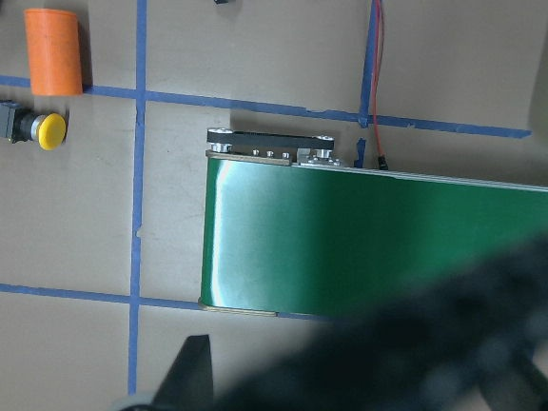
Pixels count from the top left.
How far must the end effector travel sideways and vertically to aim directly at the half-hidden yellow button (mm)? No need to be exact.
Answer: Left by 280 mm, up by 80 mm
What is the distance between the camera and the half-hidden yellow button (mm)? No need to be exact.
Answer: 458 mm
